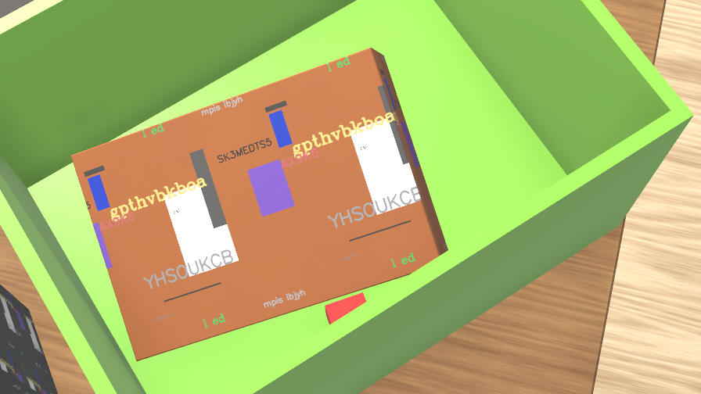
the spot at pixel [399, 272] depth from viewpoint: 0.784 m
the box at [260, 205] distance from lens: 0.801 m
the spot at pixel [455, 319] ↔ the box at [260, 205] distance: 0.170 m
